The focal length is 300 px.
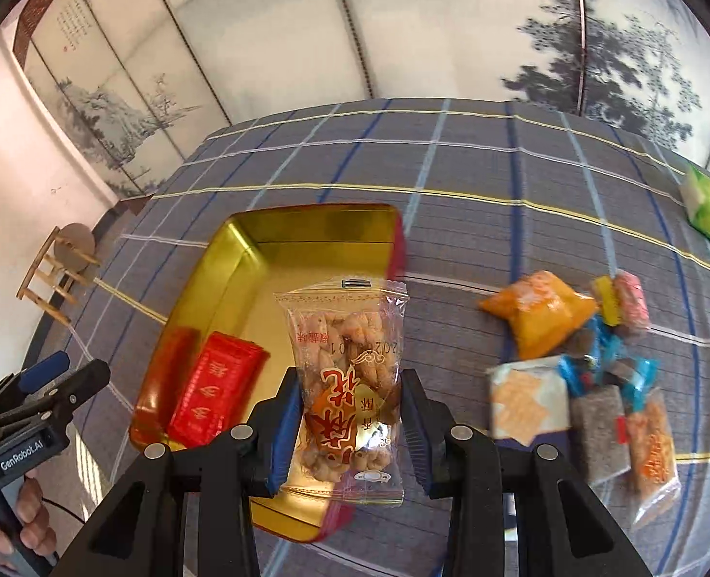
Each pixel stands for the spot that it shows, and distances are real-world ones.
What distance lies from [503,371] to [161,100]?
1.35 meters

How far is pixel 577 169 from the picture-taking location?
0.881ft

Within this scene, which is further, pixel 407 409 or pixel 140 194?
pixel 140 194

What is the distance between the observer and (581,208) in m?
0.24

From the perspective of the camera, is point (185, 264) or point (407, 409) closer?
point (407, 409)

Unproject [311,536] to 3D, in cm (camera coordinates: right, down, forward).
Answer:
(-2.1, 12.4, 10.9)

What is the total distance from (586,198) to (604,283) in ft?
0.43

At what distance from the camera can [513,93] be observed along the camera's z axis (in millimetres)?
471

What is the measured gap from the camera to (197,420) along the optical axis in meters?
0.20

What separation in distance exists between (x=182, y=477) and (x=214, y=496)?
0.02 metres

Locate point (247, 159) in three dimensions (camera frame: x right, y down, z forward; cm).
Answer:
(-18.4, -22.5, 45.6)

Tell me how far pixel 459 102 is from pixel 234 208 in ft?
1.32

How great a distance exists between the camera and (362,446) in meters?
0.10

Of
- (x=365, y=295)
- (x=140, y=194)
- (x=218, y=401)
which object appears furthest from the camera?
(x=140, y=194)

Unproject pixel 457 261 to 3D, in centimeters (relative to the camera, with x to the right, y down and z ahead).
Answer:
(8.6, -2.3, 23.9)

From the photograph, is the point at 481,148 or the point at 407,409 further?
the point at 481,148

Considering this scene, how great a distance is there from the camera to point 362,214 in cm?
24.0

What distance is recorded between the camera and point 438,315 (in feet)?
0.71

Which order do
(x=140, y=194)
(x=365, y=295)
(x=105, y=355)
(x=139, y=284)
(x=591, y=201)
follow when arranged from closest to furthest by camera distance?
(x=365, y=295) → (x=591, y=201) → (x=105, y=355) → (x=139, y=284) → (x=140, y=194)

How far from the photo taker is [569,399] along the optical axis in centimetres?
14.4

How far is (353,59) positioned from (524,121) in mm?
437

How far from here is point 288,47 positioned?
0.55 m

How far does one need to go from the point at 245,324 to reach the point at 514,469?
0.24 metres
